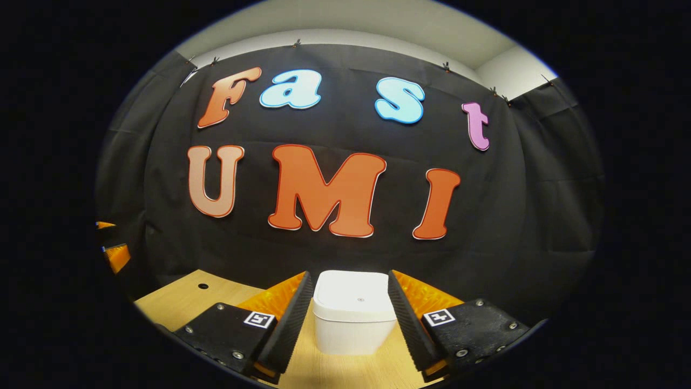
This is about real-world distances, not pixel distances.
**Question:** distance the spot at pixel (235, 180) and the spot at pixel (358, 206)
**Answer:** 41.5 cm.

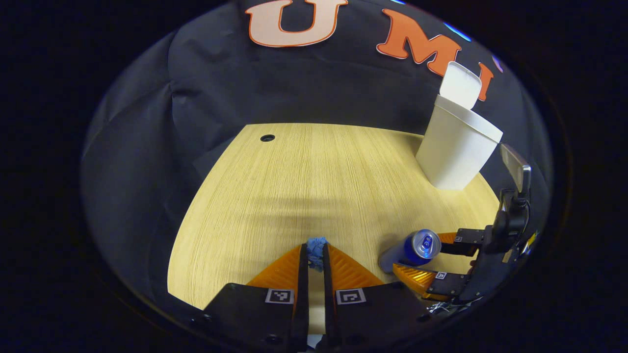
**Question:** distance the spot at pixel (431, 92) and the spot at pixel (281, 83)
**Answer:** 57.7 cm.

